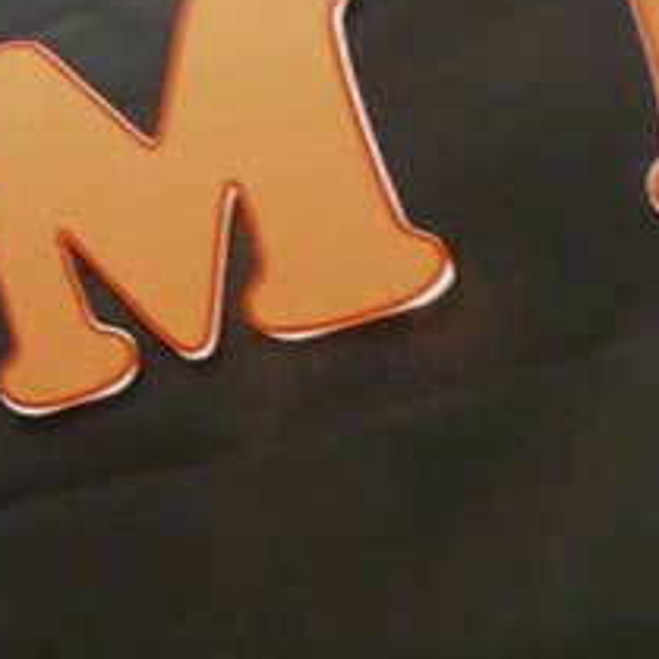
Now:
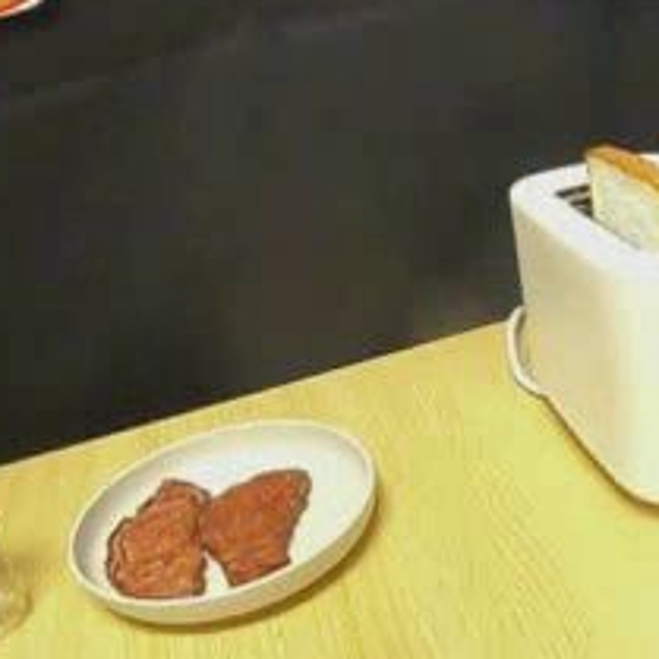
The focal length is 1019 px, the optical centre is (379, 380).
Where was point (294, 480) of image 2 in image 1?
out of view
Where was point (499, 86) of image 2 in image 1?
out of view
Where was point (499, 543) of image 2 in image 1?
out of view
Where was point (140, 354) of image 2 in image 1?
out of view
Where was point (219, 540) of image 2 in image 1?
out of view
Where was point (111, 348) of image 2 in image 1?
out of view
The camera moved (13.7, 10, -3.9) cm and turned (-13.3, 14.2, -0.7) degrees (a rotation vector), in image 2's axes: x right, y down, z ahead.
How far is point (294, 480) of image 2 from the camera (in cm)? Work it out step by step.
In image 1: out of view, so can't triangulate
Depth ≈ 67.5 cm
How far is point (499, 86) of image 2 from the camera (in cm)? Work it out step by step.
In image 1: out of view, so can't triangulate
Depth ≈ 84.2 cm
